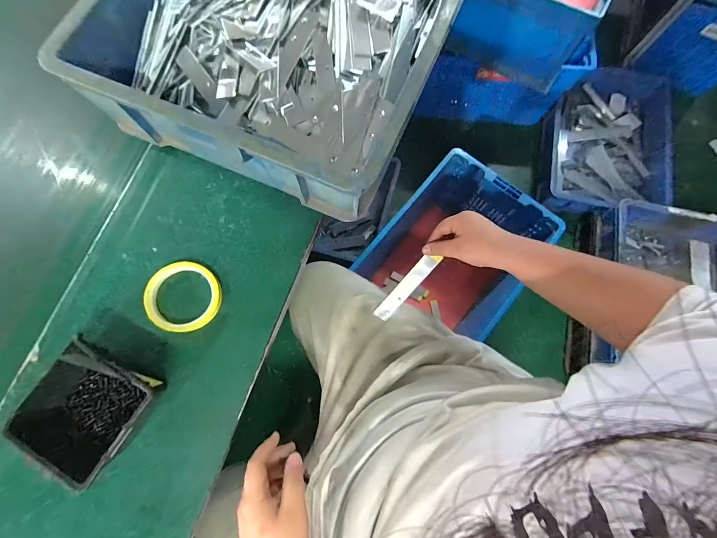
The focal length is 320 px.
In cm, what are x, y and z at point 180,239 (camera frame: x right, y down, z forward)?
(-25.3, -4.3, 45.9)

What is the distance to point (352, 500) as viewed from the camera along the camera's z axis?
0.379 metres

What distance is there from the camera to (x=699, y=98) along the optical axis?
1.422 m

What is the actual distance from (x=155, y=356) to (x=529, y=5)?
1.201 metres

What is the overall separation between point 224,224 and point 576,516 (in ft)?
1.559

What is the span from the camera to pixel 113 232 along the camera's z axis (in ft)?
1.517

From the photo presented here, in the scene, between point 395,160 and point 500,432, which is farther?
point 395,160

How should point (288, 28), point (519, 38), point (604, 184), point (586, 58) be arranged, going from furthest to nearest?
point (604, 184), point (586, 58), point (519, 38), point (288, 28)

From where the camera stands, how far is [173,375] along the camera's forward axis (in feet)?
1.380

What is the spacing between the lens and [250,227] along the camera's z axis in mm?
466

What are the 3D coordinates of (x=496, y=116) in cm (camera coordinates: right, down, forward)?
(56.2, -61.9, 131.3)

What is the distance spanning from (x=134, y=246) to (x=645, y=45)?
1.892 meters

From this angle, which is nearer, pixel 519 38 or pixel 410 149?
pixel 519 38

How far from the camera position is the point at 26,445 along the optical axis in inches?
13.60

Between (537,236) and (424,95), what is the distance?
2.365 feet

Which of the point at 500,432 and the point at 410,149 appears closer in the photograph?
the point at 500,432

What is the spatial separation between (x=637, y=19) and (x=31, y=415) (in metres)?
2.264

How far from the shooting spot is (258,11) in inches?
17.53

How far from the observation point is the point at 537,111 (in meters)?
1.316

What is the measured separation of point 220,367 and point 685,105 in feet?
7.106

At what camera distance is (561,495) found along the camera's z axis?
212mm

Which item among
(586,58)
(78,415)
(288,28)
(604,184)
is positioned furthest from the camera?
(604,184)

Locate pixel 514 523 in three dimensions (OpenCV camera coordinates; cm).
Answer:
(10.7, 17.5, 22.1)
